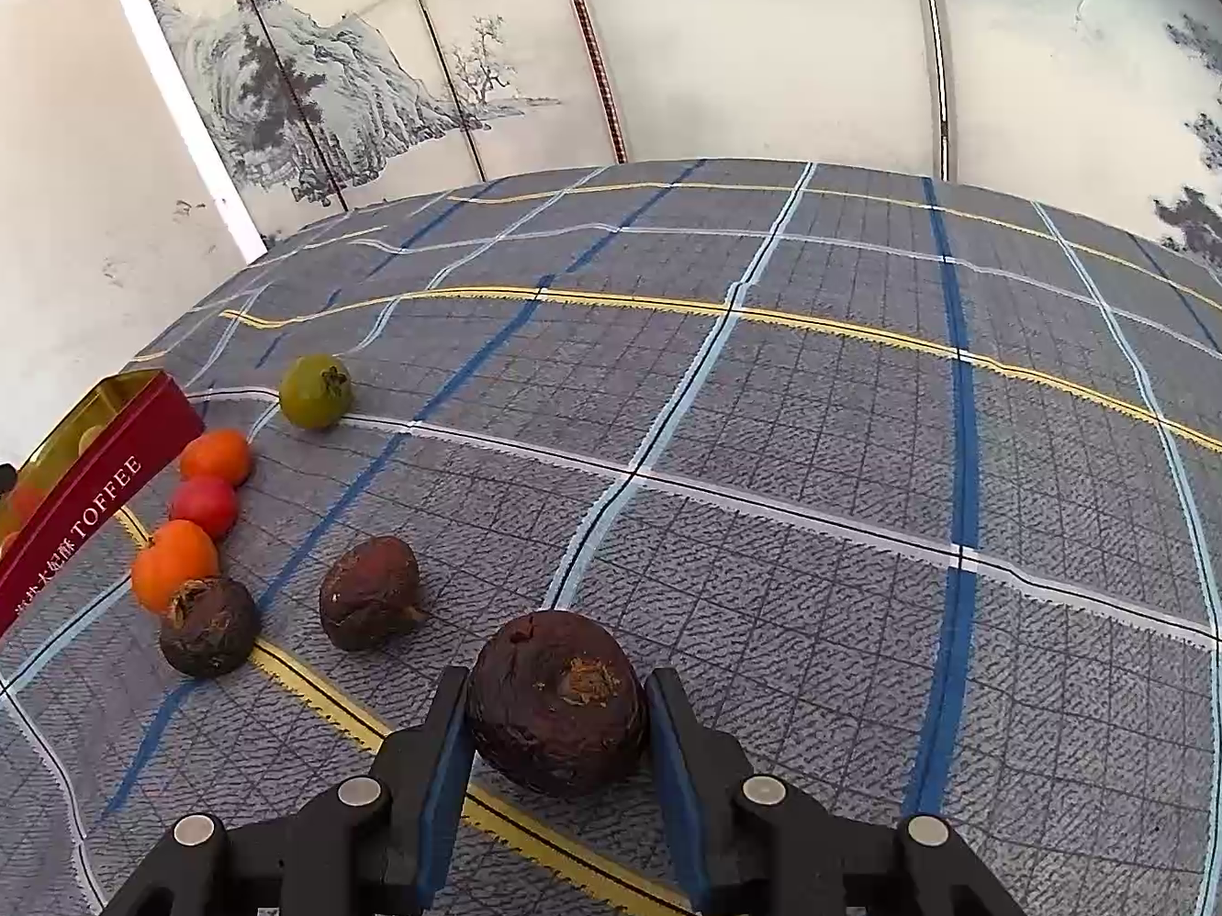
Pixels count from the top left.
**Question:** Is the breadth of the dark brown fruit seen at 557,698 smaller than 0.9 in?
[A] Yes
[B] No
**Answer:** B

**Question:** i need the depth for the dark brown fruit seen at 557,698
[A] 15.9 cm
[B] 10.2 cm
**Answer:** B

